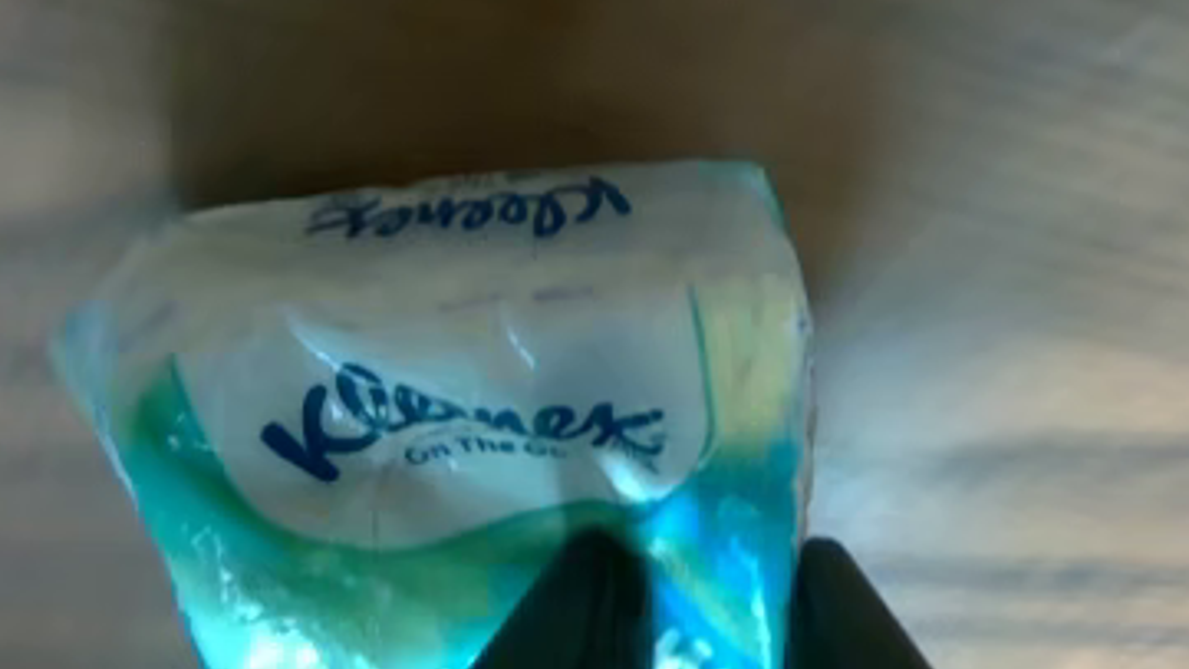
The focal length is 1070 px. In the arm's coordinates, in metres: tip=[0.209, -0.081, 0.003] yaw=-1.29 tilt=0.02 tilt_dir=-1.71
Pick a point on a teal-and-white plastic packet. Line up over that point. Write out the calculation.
Teal-and-white plastic packet: at (429, 374)
Going straight down, the gripper lands at: (690, 589)
Gap right in the image ~ -0.020 m
Gap up in the image ~ 0.025 m
Image right, in the arm's axes = (cos(yaw), sin(yaw)) = (cos(-1.29), sin(-1.29)) = (0.277, -0.961)
Image up, in the arm's axes = (-sin(yaw), cos(yaw)) = (0.961, 0.277)
Move = gap right * image right + gap up * image up = -0.020 * (0.277, -0.961) + 0.025 * (0.961, 0.277) = (0.018, 0.026) m
Target = tip + move = (0.209, -0.081) + (0.018, 0.026) = (0.227, -0.055) m
Distance to move = sqrt(0.018**2 + 0.026**2) = 0.032 m
Lined up before moving (within 0.02 m)? 0.032 >= 0.02, so no
